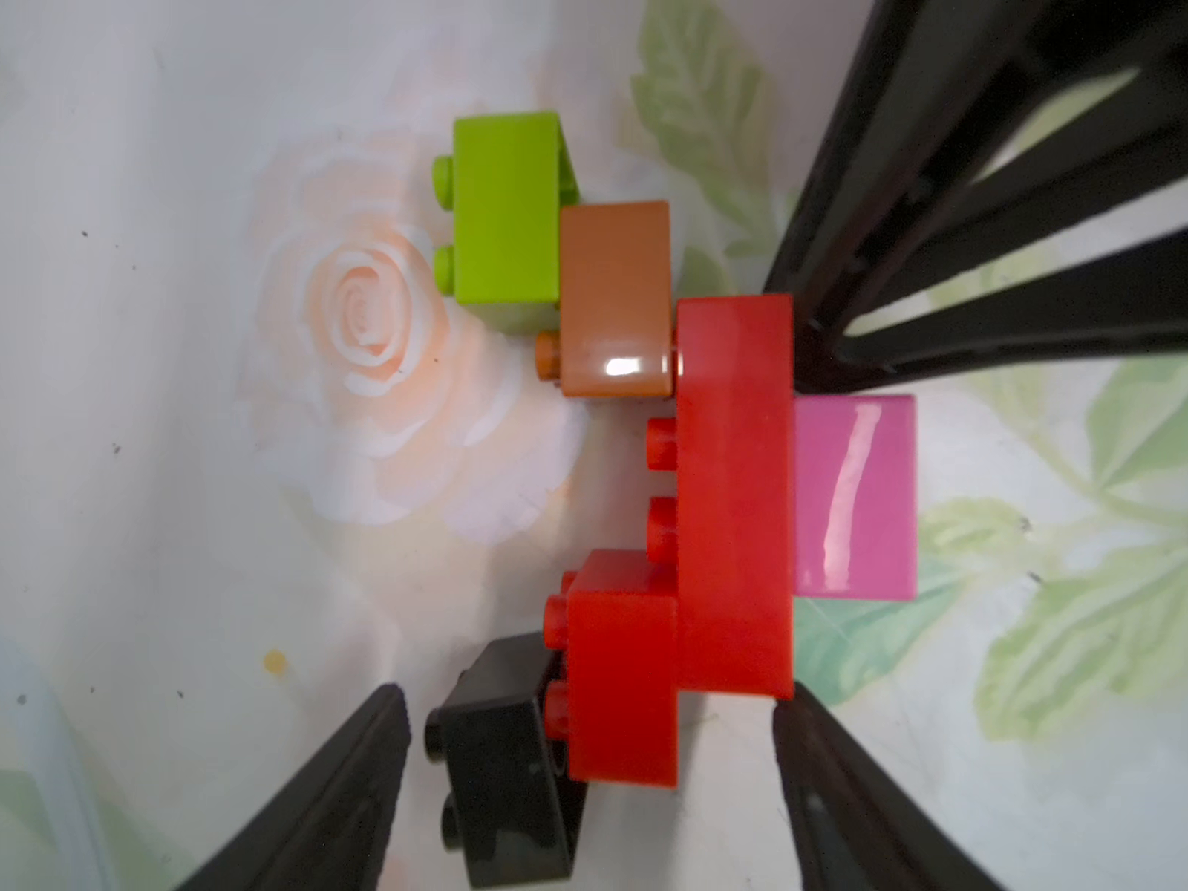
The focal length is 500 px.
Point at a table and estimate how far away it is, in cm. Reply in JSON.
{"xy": [129, 384], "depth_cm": 13.8}
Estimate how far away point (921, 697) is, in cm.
11.4
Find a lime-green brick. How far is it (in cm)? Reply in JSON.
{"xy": [506, 225], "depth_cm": 9.7}
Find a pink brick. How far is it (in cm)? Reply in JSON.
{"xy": [854, 496], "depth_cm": 9.3}
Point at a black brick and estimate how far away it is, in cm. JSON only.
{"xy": [506, 787], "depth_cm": 9.6}
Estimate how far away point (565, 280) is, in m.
0.095
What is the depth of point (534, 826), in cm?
9.6
